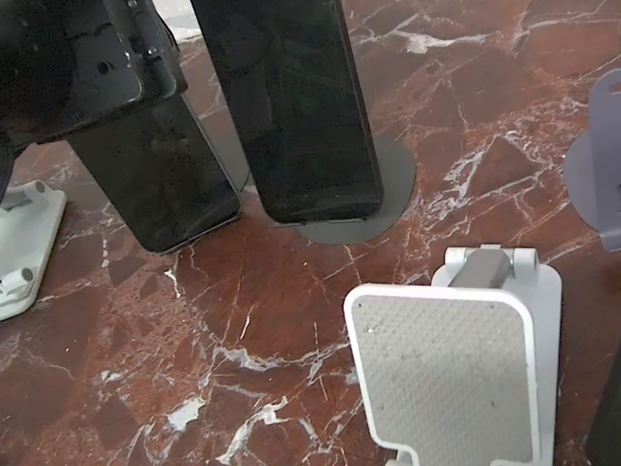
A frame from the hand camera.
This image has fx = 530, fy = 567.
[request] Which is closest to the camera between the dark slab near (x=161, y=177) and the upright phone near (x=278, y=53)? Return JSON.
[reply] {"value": "upright phone"}
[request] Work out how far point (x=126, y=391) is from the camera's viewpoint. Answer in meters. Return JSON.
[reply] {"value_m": 0.335}
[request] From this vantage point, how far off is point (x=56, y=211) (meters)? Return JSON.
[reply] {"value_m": 0.464}
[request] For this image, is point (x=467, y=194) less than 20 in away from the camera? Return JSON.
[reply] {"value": true}
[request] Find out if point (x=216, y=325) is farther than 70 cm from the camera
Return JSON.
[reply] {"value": false}
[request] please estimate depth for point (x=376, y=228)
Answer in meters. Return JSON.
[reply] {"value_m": 0.320}
